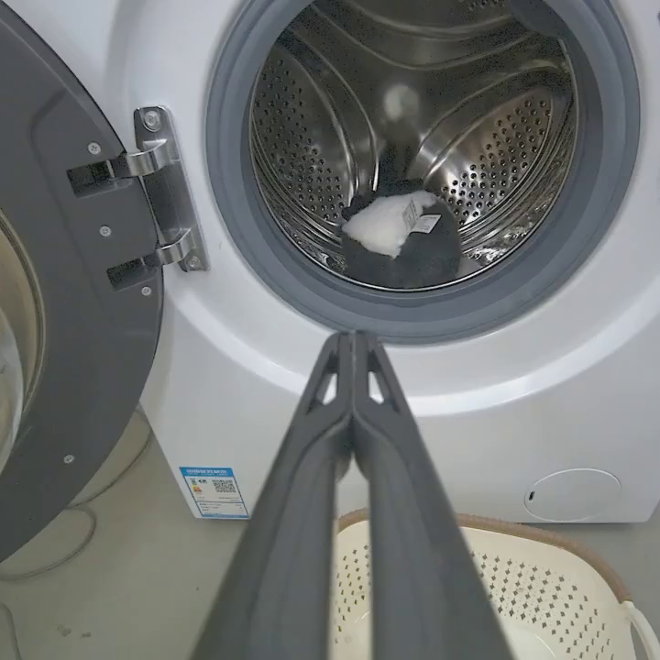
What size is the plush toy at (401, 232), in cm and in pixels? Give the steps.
True size: about 13.5 cm
Opposite edges: (341, 232), (458, 232)
Apparent size = 458 - 341 = 117 px
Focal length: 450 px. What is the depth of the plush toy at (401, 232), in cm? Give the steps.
Depth = focal length * true size / apparent size = 450 * 13.5 / 117 = 51.9 cm
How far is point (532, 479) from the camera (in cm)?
53.0
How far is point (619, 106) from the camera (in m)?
0.320
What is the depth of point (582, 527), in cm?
60.0
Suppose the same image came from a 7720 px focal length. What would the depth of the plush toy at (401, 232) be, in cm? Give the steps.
Depth = focal length * true size / apparent size = 7720 * 13.5 / 117 = 890.8 cm
